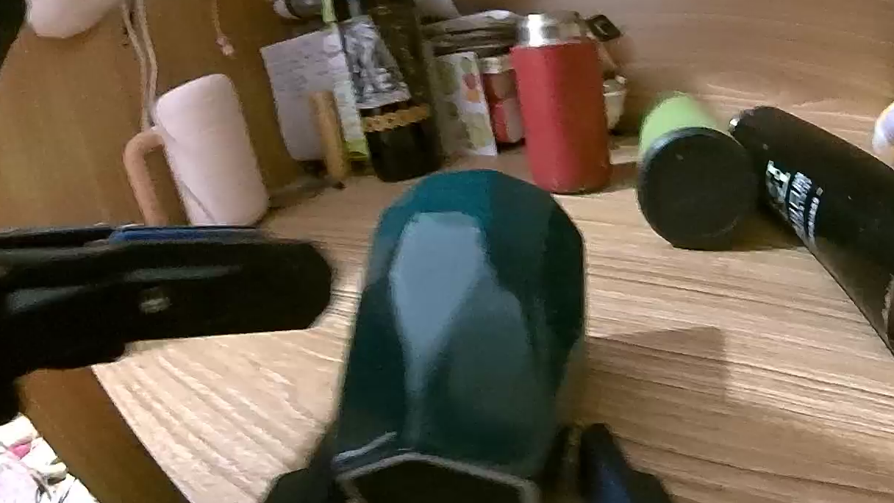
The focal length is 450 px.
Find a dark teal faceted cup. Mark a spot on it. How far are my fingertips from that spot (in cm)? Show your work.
Where the fingertips would meet: at (468, 445), depth ≈ 12.9 cm
Dark teal faceted cup: at (465, 332), depth ≈ 9.3 cm
Forward = object depth - fingertip depth = 9.3 - 12.9 = -3.6 cm
Right of the fingertips ≈ -0.1 cm
Down from the fingertips ≈ -3.4 cm
Straight-line distance = √(forward² + right² + down²) = √((-3.6)² + (-0.1)² + (-3.4)²) = 5.0 cm
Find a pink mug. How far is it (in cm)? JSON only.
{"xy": [209, 156], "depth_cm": 33.8}
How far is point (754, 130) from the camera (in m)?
0.22
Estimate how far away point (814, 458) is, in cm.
10.4
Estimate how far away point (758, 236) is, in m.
0.22
